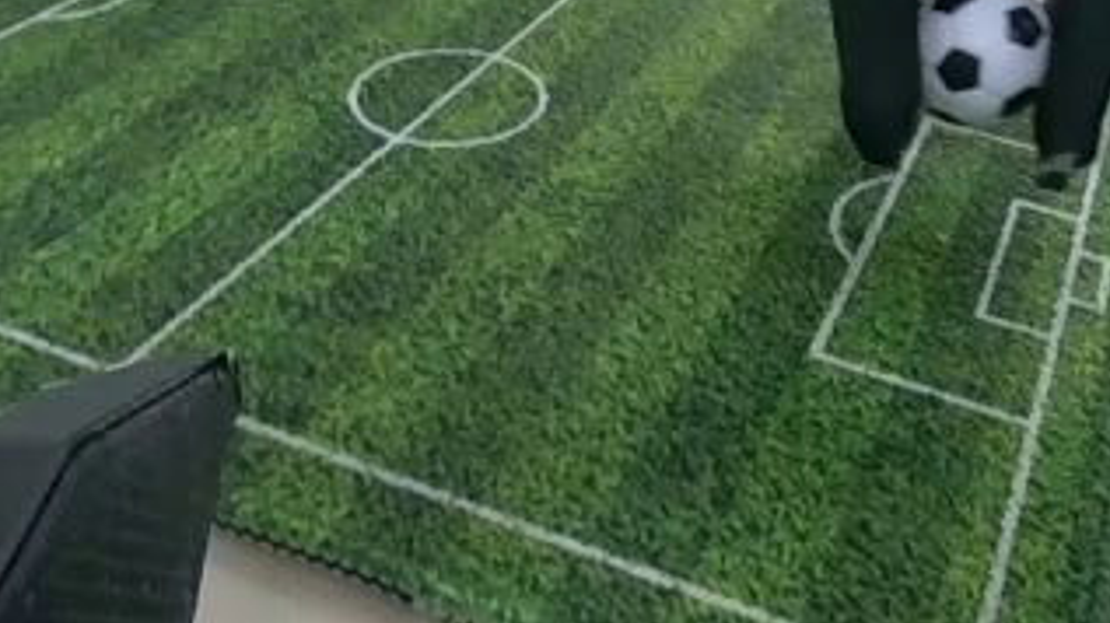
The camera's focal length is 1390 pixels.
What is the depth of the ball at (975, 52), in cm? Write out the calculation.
Physical size ≈ 2.1 cm
Edges: (919, 52), (1048, 52)
Apparent size = 1048 - 919 = 129 px
Distance = focal length · physical size / apparent size = 1390 · 2.1 / 129 = 22.6 cm
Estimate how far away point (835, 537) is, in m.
0.17
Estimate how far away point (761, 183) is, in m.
0.24
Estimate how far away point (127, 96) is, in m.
0.24
